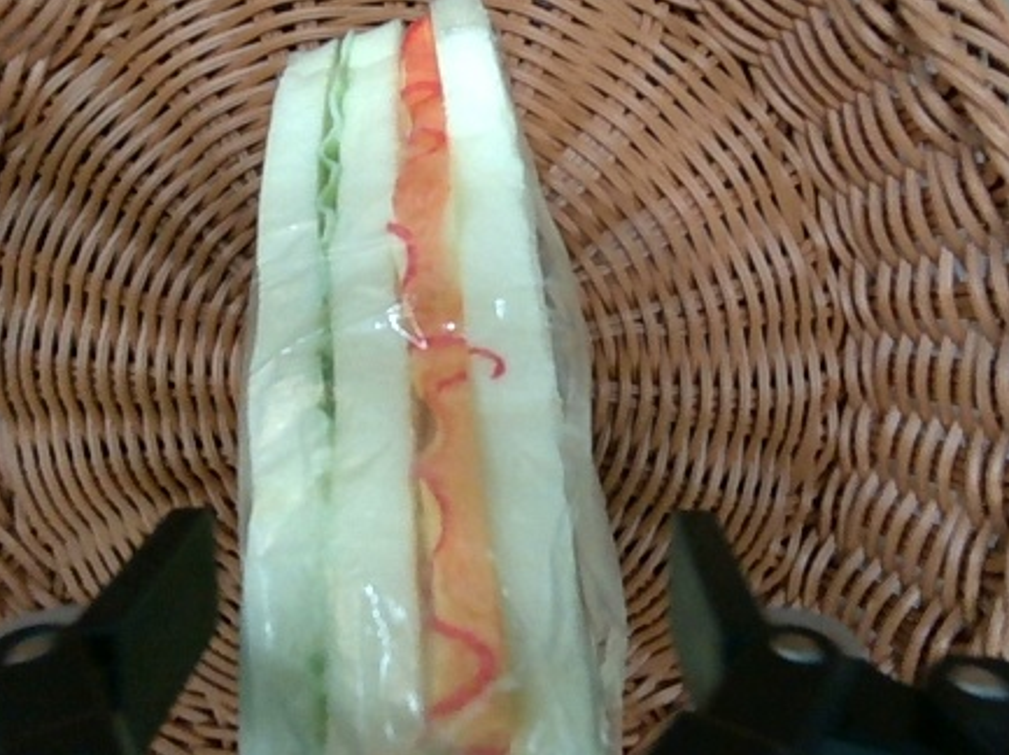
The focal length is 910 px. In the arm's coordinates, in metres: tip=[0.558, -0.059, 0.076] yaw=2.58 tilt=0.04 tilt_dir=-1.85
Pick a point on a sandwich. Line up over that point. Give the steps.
Sandwich: pixel (422, 422)
Going straight down, the gripper lands at: (449, 536)
Error right in the image: about -0.002 m
Error up in the image: about 0.031 m
Image right, in the arm's axes = (cos(yaw), sin(yaw)) = (cos(2.58), sin(2.58)) = (-0.846, 0.533)
Image up, in the arm's axes = (-sin(yaw), cos(yaw)) = (-0.533, -0.846)
Move = error right * image right + error up * image up = -0.002 * (-0.846, 0.533) + 0.031 * (-0.533, -0.846) = (-0.015, -0.027) m
Target = tip + move = (0.558, -0.059) + (-0.015, -0.027) = (0.543, -0.086) m
Length of the move = sqrt((-0.015)^2 + (-0.027)^2) = 0.031 m
Lined up before the move (within 0.02 m)? 0.031 >= 0.02, so no
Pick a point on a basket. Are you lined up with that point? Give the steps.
Basket: pixel (814, 143)
Going straight down, the gripper lands at: (449, 536)
Error right in the image: about 0.081 m
Error up in the image: about 0.070 m
Image right, in the arm's axes = (cos(yaw), sin(yaw)) = (cos(2.58), sin(2.58)) = (-0.846, 0.533)
Image up, in the arm's axes = (-sin(yaw), cos(yaw)) = (-0.533, -0.846)
Move = error right * image right + error up * image up = 0.081 * (-0.846, 0.533) + 0.070 * (-0.533, -0.846) = (-0.106, -0.016) m
Target = tip + move = (0.558, -0.059) + (-0.106, -0.016) = (0.452, -0.075) m
Length of the move = sqrt((-0.106)^2 + (-0.016)^2) = 0.107 m
Lined up (within 0.02 m)? 0.107 >= 0.02, so no
